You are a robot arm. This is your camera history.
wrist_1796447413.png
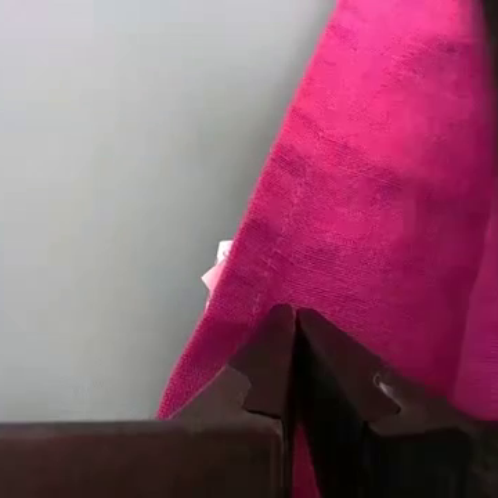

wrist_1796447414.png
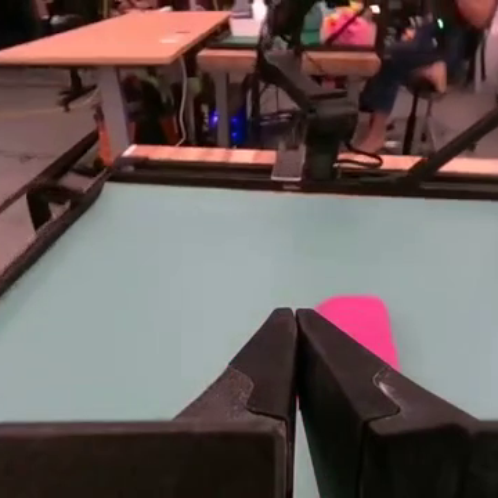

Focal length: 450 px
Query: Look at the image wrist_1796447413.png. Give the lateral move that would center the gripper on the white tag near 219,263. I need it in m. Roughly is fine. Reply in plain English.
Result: Roughly 0.02 m left for the white tag near 219,263.
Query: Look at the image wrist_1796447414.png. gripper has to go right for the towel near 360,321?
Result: Yes
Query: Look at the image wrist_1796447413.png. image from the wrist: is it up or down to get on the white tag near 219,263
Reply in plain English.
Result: Up, as the camera sees it.
